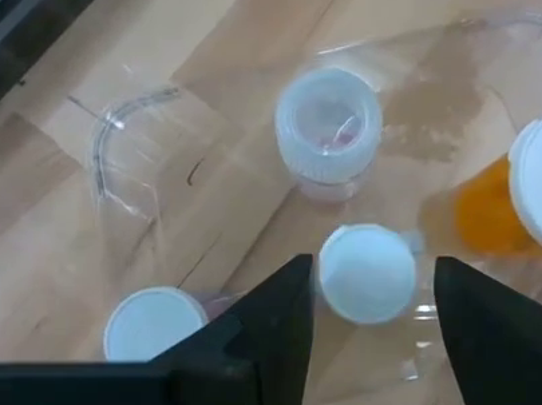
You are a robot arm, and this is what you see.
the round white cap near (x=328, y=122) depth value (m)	0.129
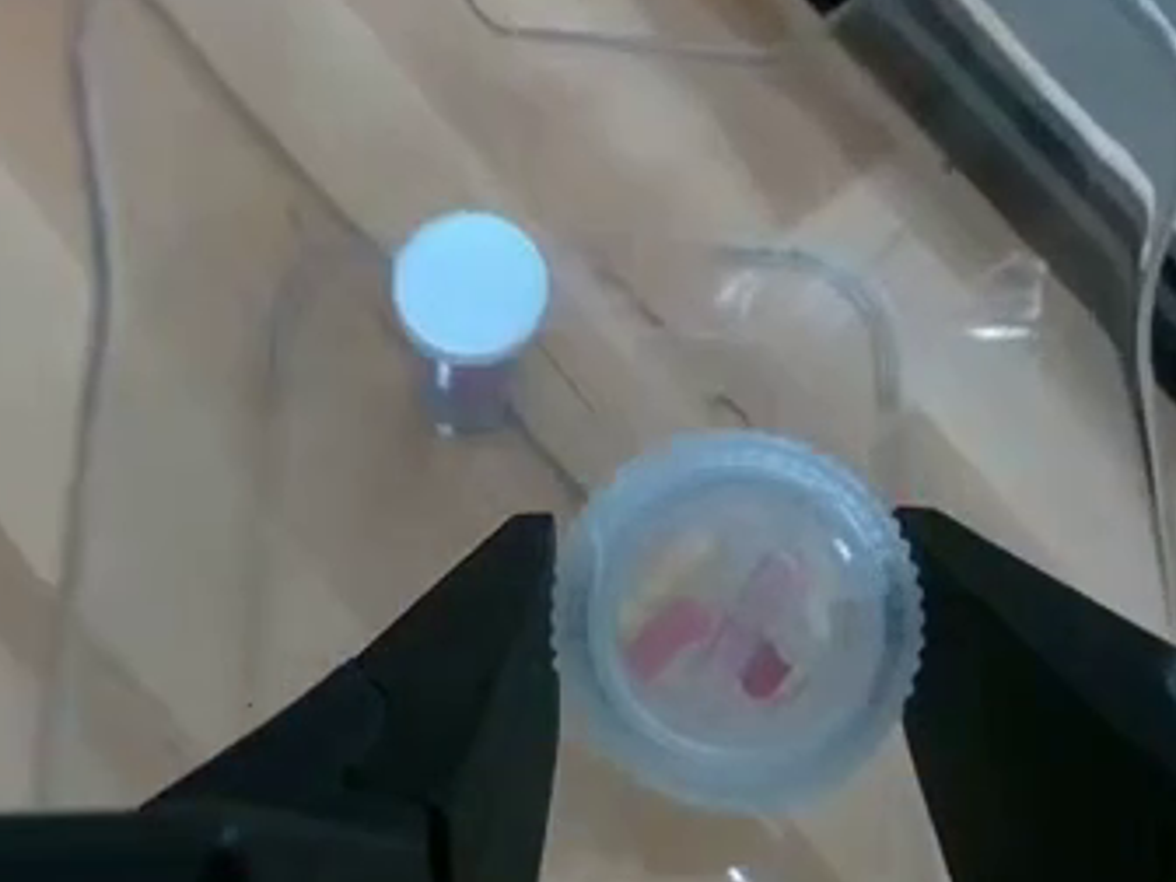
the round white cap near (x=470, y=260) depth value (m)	0.191
